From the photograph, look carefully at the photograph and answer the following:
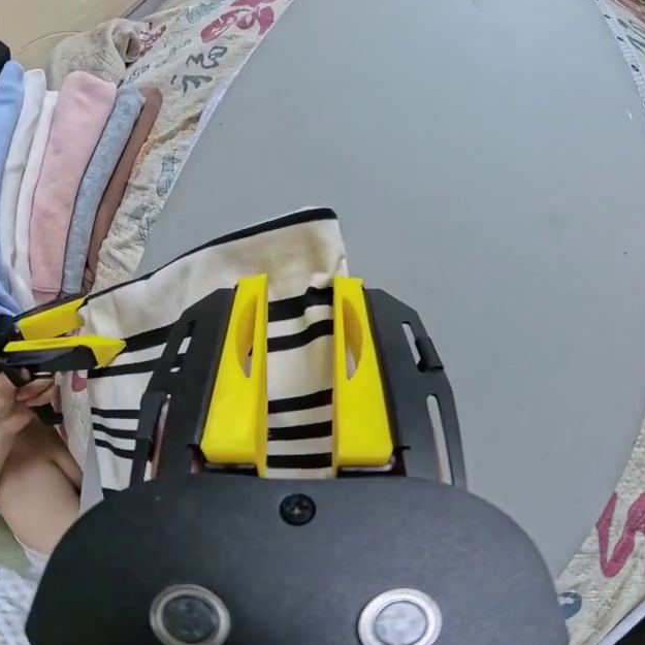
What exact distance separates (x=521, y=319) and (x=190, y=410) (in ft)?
0.598

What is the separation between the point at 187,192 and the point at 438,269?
0.845 feet

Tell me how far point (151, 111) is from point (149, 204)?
0.652ft

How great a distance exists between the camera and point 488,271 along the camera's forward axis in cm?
17.2

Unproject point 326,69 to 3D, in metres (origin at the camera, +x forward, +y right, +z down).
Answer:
(0.234, 0.010, -0.264)

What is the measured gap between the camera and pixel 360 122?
214mm

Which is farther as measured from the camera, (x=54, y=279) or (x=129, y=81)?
(x=129, y=81)

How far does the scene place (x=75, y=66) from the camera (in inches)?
14.21

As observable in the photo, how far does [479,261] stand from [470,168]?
0.244 ft

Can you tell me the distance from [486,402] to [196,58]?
0.621 metres

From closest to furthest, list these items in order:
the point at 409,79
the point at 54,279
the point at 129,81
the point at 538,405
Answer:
the point at 538,405 < the point at 409,79 < the point at 54,279 < the point at 129,81

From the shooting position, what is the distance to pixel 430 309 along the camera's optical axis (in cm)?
17.8

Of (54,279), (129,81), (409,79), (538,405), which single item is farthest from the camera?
(129,81)

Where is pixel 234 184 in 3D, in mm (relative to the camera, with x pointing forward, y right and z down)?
(248, -83, -131)

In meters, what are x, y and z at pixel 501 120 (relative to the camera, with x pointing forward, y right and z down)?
(0.177, 0.152, -0.158)

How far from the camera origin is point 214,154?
264 mm

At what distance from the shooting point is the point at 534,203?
0.168 m

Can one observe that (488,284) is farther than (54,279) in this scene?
No

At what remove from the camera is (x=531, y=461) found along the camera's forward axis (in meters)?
0.145

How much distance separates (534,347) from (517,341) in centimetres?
1.1

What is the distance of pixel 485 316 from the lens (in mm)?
166

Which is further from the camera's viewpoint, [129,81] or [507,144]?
[129,81]

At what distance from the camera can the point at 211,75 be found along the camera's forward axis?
1.058 ft
